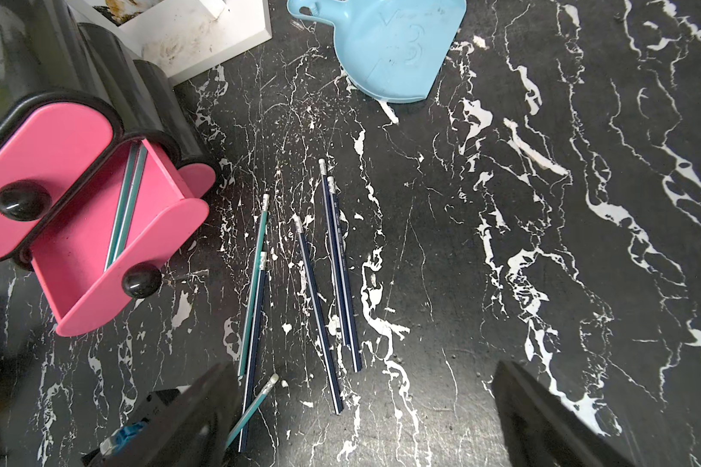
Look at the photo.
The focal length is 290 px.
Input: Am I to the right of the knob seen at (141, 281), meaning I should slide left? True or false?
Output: true
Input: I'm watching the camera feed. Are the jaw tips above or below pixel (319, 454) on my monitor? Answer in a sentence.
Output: In the photo, the jaw tips are above pixel (319, 454).
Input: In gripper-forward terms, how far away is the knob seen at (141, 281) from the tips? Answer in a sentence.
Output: The forward distance from the fingertips along the gripper's pointing direction to the knob seen at (141, 281) is 14.7 centimeters.
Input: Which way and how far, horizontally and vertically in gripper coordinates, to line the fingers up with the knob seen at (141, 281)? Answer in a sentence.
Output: Move the gripper 20.8 centimeters to the left and 8.3 centimeters down.
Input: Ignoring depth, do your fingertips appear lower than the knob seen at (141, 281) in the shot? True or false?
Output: True.
